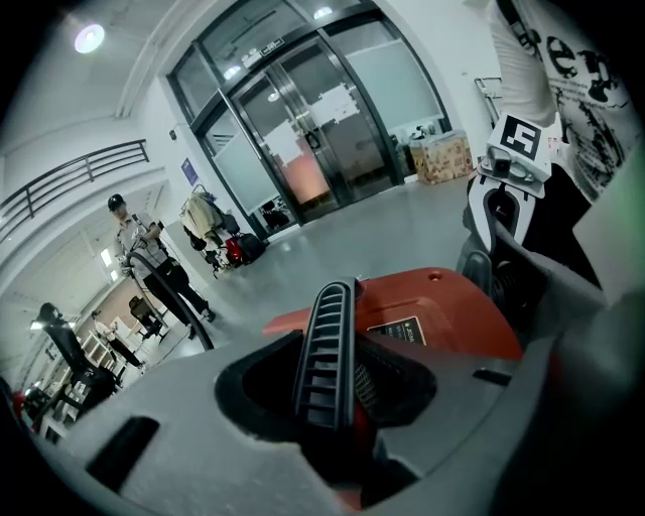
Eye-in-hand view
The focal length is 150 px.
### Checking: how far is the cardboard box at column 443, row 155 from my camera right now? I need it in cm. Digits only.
126

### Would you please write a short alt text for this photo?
Close-up of a grey and red device in a bright room with glass doors and people nearby.

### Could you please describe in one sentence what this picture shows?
A tilted wide-angle view shows a grey and red device with a ridged black part up close, in a bright indoor space with glass double doors, a person in a dark cap standing to the left, and someone partly visible at the right edge.

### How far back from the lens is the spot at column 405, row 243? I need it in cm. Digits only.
89

